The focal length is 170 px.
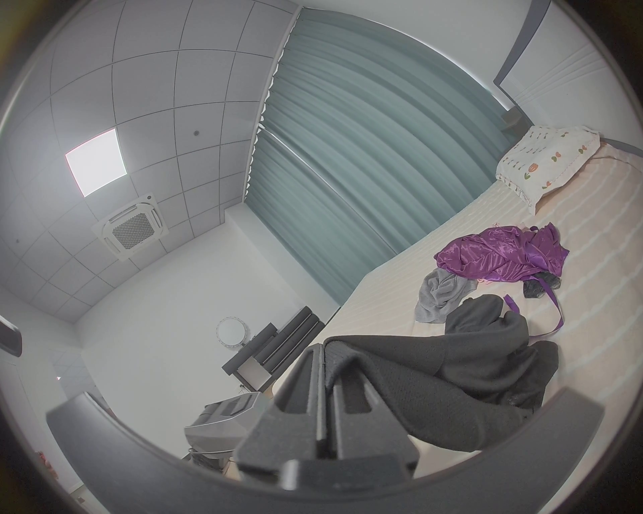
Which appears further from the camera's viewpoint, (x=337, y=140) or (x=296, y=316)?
(x=296, y=316)

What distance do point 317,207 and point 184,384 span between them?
10.975 ft

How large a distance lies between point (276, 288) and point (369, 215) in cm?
213.4

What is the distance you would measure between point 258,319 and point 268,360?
2.455ft

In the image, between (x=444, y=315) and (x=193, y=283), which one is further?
(x=193, y=283)

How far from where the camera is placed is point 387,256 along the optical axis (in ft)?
6.46

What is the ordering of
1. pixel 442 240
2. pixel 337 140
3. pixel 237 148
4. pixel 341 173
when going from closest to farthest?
pixel 442 240 < pixel 337 140 < pixel 341 173 < pixel 237 148

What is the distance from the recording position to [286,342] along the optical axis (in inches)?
98.10

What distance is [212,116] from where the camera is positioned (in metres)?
1.46

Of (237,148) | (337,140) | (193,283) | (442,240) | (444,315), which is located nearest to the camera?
(444,315)

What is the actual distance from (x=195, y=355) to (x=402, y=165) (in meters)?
3.65

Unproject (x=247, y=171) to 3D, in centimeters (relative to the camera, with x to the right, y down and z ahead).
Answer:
(-127.7, -150.0, 271.2)

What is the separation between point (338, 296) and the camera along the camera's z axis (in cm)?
299.9

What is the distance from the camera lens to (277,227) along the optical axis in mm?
3030

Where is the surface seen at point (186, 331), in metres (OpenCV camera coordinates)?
(-2.169, 1.189, 2.220)

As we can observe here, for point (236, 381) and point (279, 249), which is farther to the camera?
point (279, 249)

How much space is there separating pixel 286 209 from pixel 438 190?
2066 millimetres

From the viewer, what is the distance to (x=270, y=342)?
7.837 ft

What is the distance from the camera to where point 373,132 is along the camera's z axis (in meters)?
1.34

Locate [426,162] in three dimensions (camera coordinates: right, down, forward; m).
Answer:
(0.889, -0.805, 1.218)

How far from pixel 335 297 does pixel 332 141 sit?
243.6cm

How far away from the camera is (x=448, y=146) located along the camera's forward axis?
1039 mm

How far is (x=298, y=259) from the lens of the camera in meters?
3.17
